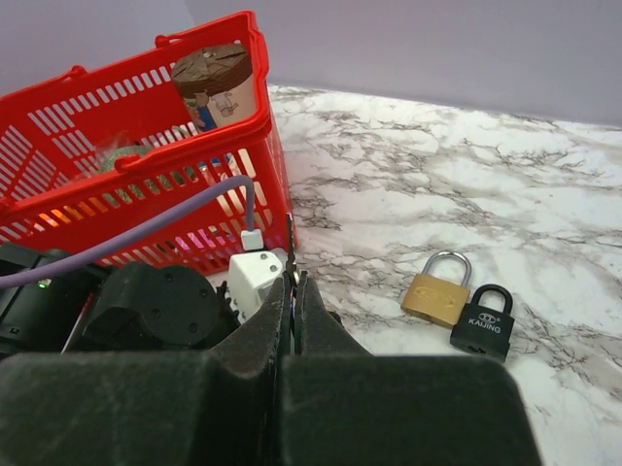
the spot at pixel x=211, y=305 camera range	27.6 cm
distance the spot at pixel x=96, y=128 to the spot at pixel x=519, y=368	70.9 cm
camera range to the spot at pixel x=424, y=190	57.9 cm
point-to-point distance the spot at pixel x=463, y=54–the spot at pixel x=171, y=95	48.2 cm
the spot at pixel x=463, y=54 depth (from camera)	61.7 cm
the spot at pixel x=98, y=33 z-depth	75.0 cm
